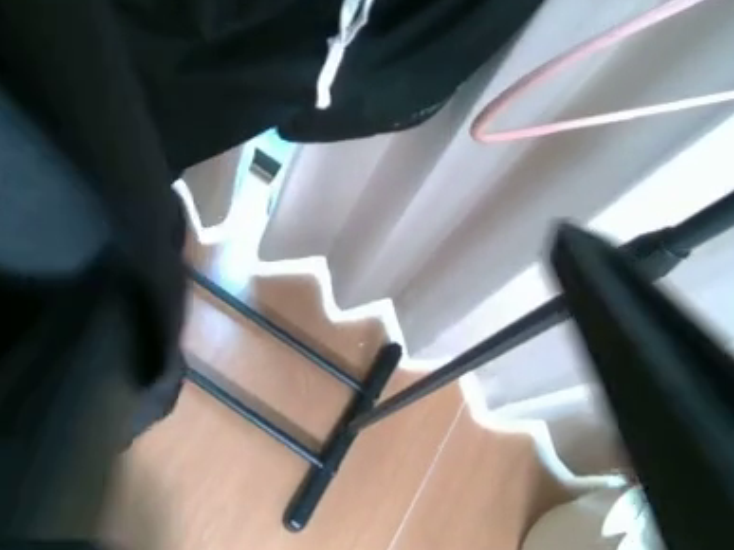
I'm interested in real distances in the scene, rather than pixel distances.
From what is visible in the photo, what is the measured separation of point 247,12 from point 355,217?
2.250 ft

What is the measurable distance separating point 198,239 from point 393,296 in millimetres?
415

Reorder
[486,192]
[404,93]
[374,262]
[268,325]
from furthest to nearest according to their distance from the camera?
[268,325]
[374,262]
[486,192]
[404,93]

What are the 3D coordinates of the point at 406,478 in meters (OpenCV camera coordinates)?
(0.075, 0.390, 1.196)

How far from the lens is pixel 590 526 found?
99.3 centimetres

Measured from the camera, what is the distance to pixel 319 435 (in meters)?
1.173

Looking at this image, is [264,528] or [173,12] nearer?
[173,12]

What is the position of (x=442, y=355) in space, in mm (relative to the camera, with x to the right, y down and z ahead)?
(152, 163, 1266)

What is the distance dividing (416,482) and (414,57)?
899 millimetres

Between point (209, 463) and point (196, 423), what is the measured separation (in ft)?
0.246

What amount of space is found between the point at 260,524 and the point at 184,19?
934 millimetres

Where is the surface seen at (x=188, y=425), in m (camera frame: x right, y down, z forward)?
(-0.324, 0.275, 1.105)

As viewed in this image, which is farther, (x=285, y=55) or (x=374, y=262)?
(x=374, y=262)

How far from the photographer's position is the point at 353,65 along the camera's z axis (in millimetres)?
474

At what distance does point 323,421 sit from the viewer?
118.5cm

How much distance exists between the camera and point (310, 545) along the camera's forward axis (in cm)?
109.2

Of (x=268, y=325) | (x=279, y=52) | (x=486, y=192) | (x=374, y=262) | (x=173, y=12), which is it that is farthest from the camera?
(x=268, y=325)

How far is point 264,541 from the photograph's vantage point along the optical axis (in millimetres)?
1070

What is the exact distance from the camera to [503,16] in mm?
528

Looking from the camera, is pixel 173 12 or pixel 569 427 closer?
pixel 173 12

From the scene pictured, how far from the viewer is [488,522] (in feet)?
3.986

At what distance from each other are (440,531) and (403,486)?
107mm

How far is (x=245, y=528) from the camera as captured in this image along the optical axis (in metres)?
1.068
